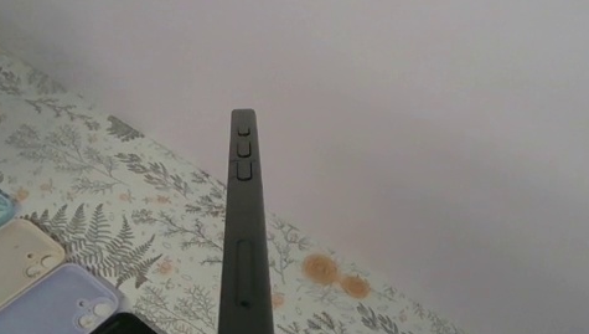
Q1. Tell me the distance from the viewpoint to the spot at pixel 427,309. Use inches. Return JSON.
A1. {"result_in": 21.9}

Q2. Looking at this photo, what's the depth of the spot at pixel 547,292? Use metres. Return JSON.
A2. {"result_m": 0.476}

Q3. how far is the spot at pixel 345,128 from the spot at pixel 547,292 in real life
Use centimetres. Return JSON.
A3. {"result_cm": 22.7}

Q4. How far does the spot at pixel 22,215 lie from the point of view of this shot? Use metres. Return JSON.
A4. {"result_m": 0.532}

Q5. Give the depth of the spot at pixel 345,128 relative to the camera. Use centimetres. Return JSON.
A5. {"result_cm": 50.5}

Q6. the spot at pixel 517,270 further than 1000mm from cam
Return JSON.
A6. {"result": false}

